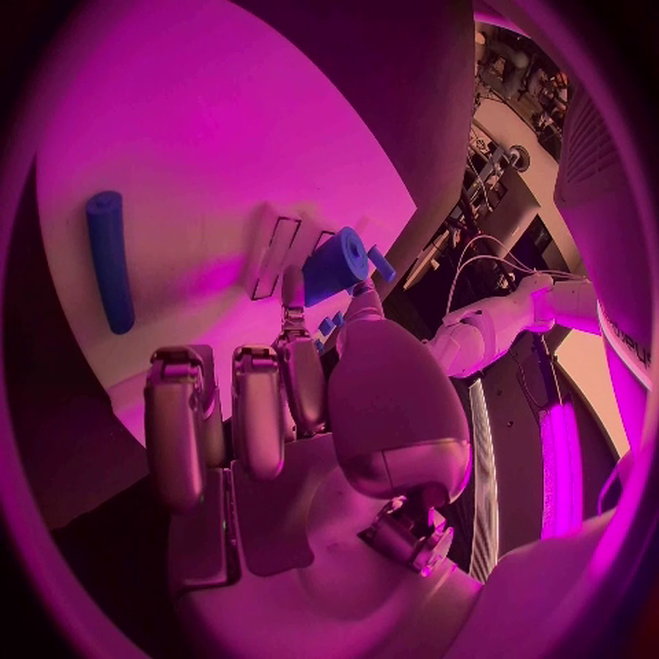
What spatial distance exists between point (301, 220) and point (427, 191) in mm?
277

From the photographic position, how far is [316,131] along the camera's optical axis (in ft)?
0.257

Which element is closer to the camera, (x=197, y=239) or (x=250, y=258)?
(x=197, y=239)

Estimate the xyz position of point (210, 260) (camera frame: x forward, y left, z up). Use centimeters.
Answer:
(9.0, 6.3, 3.1)

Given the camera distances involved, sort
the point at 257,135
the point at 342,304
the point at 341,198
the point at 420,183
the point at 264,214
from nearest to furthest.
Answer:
the point at 257,135, the point at 264,214, the point at 341,198, the point at 420,183, the point at 342,304

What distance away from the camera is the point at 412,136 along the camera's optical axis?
0.130 m

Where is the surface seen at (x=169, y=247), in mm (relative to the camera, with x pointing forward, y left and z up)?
(66, 73, 31)

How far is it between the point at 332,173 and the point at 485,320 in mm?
372

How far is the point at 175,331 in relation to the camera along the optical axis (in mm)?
99

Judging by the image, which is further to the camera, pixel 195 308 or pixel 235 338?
pixel 235 338

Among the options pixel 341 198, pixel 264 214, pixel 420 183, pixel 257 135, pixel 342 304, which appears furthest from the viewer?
pixel 342 304

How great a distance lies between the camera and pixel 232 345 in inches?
6.41

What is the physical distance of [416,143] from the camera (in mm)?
142

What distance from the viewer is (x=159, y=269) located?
68 mm

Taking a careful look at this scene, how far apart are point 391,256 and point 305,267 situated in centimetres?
29.1

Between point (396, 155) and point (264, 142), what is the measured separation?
0.436 ft

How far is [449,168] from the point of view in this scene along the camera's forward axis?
9.71 inches

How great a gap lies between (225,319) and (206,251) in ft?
0.186

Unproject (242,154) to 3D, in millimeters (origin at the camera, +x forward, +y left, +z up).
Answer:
(64, 36, 62)

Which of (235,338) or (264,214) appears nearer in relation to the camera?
(264,214)

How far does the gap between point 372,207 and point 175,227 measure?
0.173 metres

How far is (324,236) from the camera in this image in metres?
0.118

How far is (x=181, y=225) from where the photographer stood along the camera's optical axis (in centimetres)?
6.5
